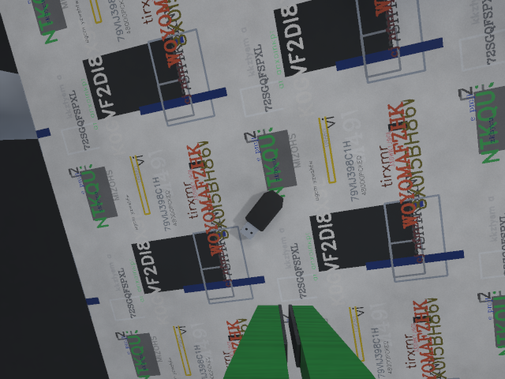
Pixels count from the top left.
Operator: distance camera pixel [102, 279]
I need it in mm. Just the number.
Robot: 303
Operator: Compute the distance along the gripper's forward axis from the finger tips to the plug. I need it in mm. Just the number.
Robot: 148
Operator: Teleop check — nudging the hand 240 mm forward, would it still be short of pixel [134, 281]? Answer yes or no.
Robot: no
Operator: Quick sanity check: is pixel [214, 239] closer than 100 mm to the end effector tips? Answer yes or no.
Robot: no
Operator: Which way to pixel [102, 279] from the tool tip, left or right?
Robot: left
